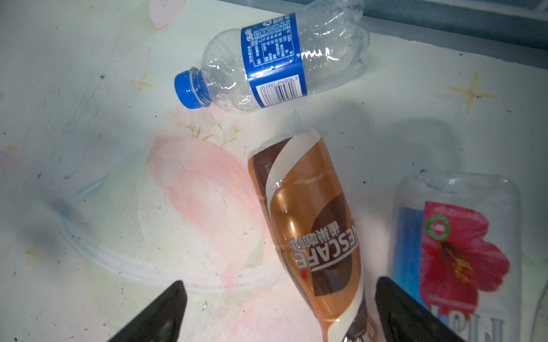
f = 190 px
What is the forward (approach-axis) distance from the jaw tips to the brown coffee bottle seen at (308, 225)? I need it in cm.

I'd say 2.6 cm.

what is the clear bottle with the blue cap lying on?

a white surface

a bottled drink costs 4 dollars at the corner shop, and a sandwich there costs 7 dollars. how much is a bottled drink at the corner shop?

4 dollars

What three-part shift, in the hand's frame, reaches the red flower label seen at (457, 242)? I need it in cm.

9.8 cm right, 1.2 cm up and 1.6 cm forward.

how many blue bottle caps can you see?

one

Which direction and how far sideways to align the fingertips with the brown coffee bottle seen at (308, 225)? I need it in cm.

For the brown coffee bottle seen at (308, 225): 1.9 cm right.

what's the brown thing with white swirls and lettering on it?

a nescafe coffee bottle

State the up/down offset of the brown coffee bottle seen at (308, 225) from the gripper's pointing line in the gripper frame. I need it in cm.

Just 1.5 cm up.

